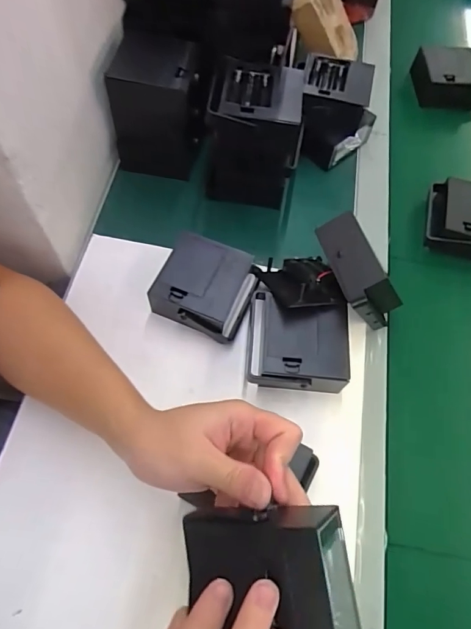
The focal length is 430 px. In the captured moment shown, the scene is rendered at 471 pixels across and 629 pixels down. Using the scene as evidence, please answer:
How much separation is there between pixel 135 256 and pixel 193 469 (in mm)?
285

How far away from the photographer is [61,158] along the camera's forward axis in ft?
1.36

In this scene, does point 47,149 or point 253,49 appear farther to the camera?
point 253,49

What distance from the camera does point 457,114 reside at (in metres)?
0.65

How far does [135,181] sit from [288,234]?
8.08 inches

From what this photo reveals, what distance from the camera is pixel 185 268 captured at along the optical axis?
0.43 metres

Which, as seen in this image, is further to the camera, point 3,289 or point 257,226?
point 257,226

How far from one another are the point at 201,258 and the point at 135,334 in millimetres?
102

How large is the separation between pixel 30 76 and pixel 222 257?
0.723ft

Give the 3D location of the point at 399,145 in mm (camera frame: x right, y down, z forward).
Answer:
(233, -239, 615)

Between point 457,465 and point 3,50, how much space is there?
550mm

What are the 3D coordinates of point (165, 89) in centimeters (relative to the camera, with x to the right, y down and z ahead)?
(-7.0, -22.6, 43.8)

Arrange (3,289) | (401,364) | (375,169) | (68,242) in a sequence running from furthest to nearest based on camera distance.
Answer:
(375,169)
(401,364)
(68,242)
(3,289)

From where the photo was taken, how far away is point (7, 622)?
1.077 feet

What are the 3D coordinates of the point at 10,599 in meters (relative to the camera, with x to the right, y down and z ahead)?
(-0.173, 0.219, 0.334)

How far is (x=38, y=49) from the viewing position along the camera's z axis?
1.123ft

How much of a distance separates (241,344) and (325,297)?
0.316ft

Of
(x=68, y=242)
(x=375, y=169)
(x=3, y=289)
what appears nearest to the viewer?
(x=3, y=289)

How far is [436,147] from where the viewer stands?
631 mm

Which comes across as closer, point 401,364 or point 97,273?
point 97,273

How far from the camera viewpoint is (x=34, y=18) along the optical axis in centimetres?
33.0

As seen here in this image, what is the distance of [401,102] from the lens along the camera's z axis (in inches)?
25.99

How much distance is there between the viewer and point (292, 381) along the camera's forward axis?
0.39 metres
